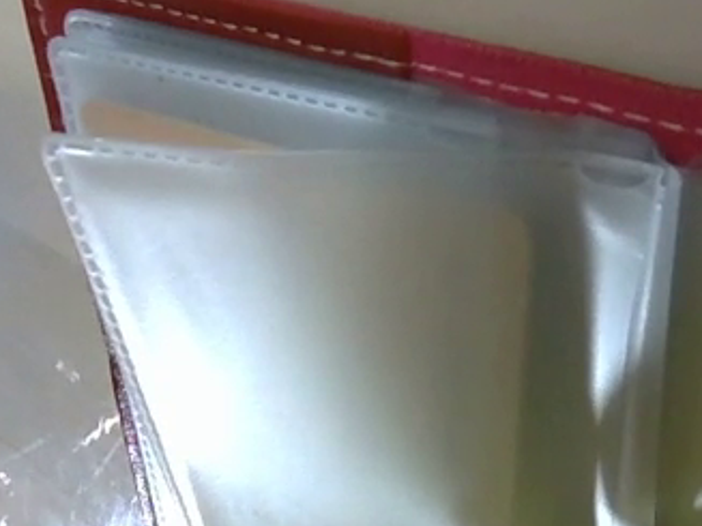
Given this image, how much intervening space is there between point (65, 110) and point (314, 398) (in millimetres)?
47

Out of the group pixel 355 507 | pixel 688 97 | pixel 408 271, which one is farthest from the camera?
pixel 355 507

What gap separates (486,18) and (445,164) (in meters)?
0.013

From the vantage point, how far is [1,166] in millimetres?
149

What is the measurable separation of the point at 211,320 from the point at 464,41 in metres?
0.049

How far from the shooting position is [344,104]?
8.0 centimetres

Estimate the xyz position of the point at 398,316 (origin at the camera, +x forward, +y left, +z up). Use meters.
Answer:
(0.085, -0.005, -0.005)

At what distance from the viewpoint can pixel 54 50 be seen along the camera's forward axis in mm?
106

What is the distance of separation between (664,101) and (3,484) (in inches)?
8.27

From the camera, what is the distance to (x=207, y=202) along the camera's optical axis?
0.313 feet

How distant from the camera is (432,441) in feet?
0.293

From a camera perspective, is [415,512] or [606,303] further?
[415,512]

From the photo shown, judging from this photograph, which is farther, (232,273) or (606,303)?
(232,273)

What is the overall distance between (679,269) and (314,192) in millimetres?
37

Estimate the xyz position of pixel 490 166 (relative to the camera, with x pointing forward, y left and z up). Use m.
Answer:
(0.070, -0.012, 0.008)

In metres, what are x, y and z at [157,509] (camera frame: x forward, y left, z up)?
(0.162, 0.035, -0.046)

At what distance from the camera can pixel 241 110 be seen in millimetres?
90

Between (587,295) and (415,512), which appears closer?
(587,295)

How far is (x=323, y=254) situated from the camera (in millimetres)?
88

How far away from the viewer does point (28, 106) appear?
5.30 inches

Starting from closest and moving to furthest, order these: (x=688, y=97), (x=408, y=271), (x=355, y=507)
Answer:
(x=688, y=97)
(x=408, y=271)
(x=355, y=507)

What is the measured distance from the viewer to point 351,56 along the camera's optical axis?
82 mm

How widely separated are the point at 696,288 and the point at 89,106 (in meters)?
0.074
